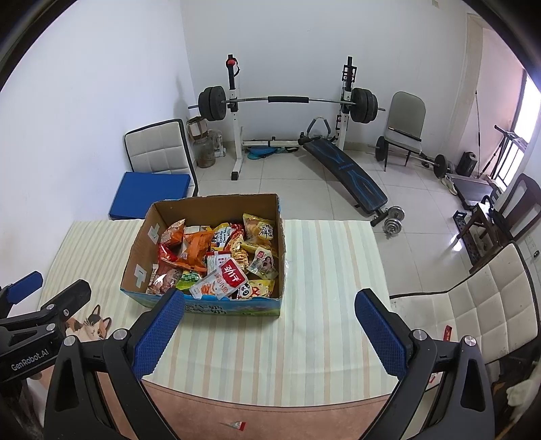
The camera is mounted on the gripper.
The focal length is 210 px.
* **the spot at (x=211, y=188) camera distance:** 79.2 in
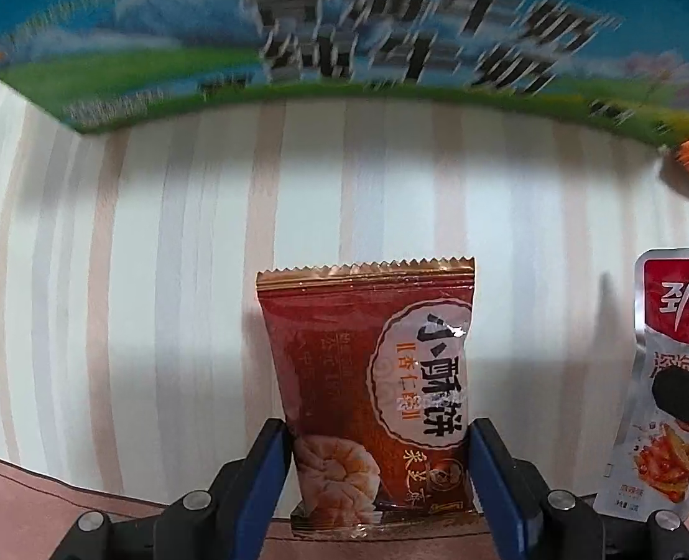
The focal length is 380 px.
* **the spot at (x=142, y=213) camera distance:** 6.9 in
